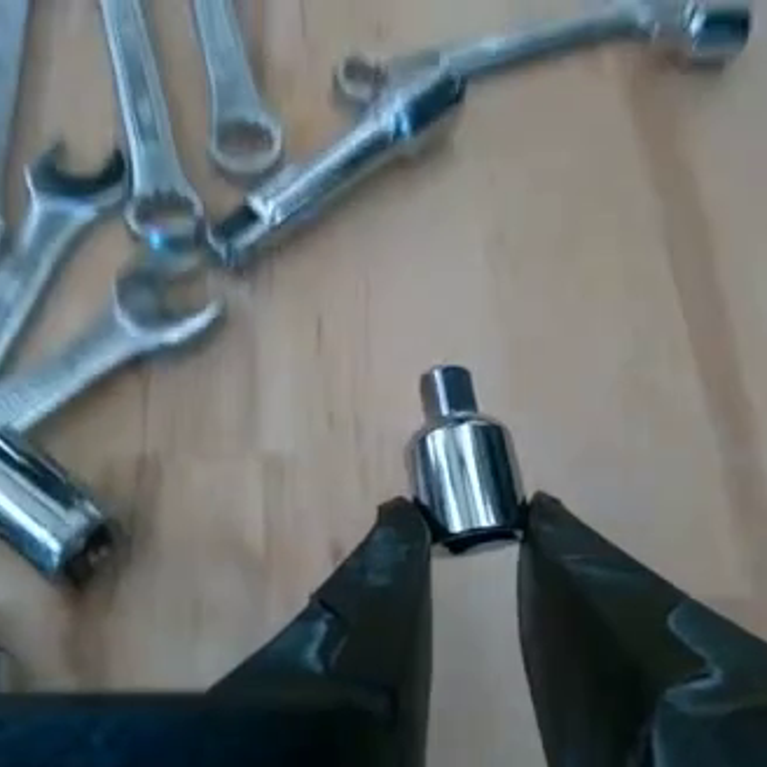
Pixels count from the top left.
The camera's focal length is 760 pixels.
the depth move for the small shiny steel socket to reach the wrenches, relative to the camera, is farther
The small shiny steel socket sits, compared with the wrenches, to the right in the photo.
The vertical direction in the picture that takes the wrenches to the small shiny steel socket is down.
